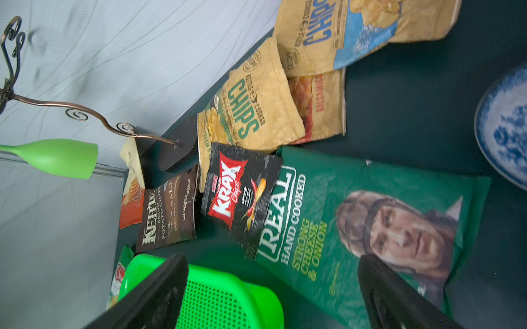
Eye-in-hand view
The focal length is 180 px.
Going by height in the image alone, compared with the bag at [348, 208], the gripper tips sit lower.
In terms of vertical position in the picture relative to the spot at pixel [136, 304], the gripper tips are further up.
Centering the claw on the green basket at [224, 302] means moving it 8 centimetres to the left and 25 centimetres down.
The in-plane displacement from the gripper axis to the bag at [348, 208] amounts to 10 centimetres to the right and 7 centimetres down.
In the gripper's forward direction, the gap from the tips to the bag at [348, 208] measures 13 centimetres.
